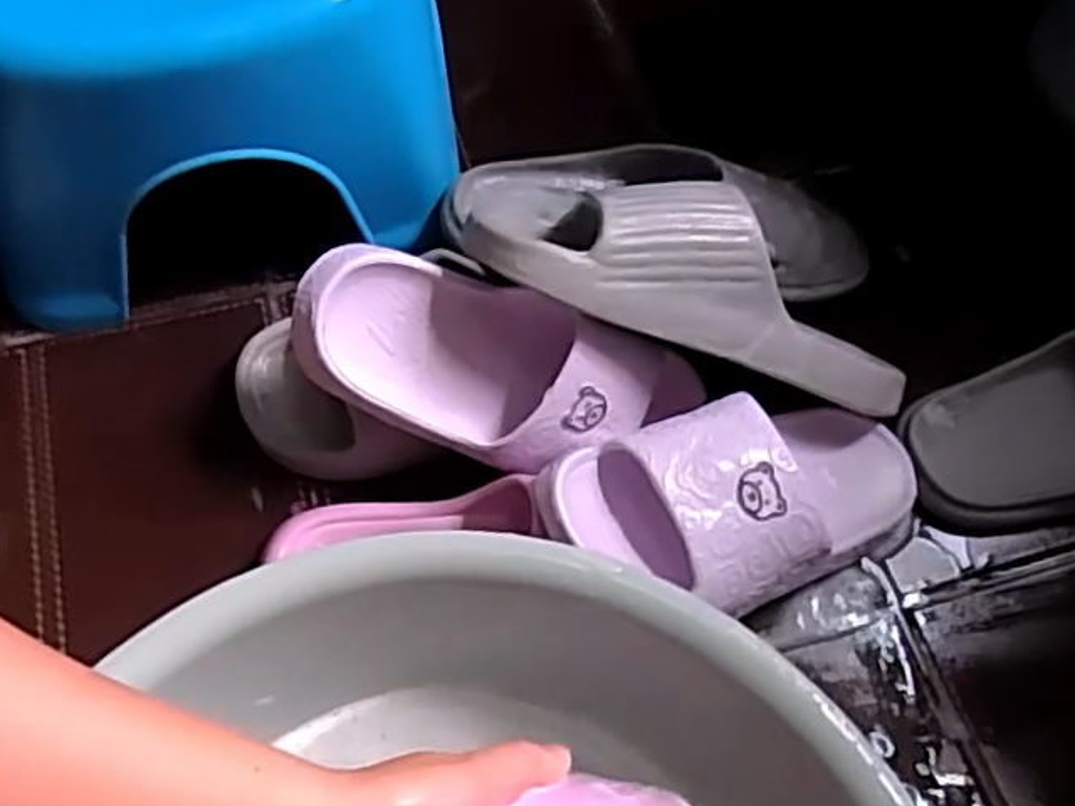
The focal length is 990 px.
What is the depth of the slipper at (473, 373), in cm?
52.6
